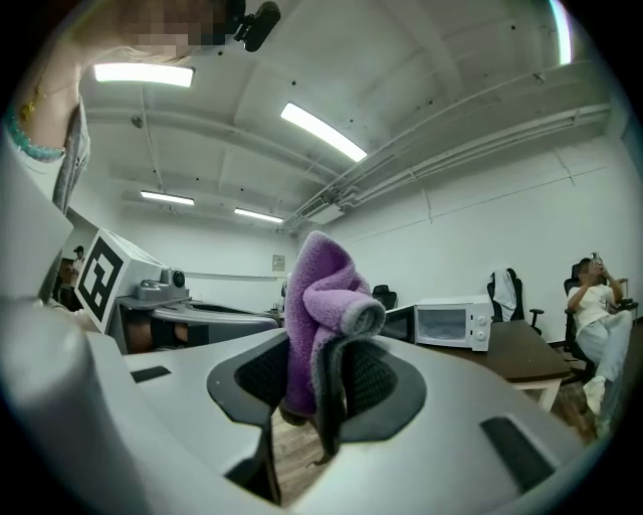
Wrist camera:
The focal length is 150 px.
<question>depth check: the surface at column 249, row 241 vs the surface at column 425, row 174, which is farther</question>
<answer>The surface at column 249, row 241.</answer>
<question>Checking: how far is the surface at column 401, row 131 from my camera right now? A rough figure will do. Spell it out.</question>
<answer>Two hundred eight centimetres.</answer>
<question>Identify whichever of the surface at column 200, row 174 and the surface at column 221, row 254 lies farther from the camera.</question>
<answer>The surface at column 221, row 254.</answer>
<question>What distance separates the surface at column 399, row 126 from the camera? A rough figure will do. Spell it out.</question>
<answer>Two hundred centimetres.</answer>
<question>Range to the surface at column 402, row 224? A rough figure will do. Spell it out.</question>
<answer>Two hundred sixty centimetres.</answer>
